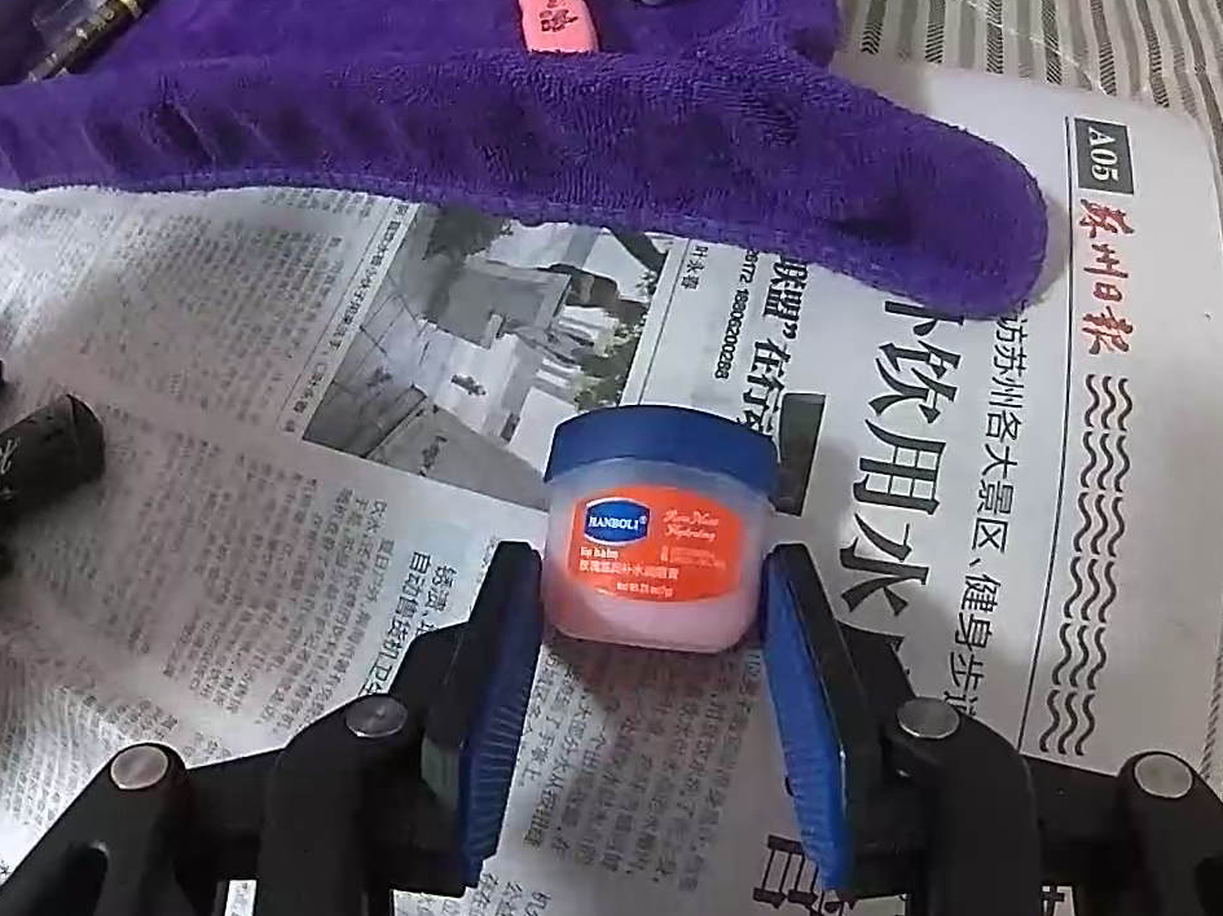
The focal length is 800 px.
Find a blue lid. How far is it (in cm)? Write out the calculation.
Position in the image: (717, 444)
Edge pixels: (553, 438), (775, 456)
Span in pixels = sqrt((775 - 553)^2 + (456 - 438)^2) = 223 px
True span ≈ 3.4 cm
Distance = focal length * true span / span in pixels = 800 * 3.4 / 223 = 12.2 cm
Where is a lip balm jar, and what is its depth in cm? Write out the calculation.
Position in the image: (660, 497)
Edge pixels: (637, 646), (669, 406)
Span in pixels = sqrt((669 - 637)^2 + (646 - 406)^2) = 242 px
True span ≈ 3.5 cm
Distance = focal length * true span / span in pixels = 800 * 3.5 / 242 = 11.6 cm
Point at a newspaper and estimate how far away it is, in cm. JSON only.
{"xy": [329, 386], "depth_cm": 15.3}
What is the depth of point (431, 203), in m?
0.172
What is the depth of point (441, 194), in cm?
16.8
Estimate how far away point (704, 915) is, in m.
0.097
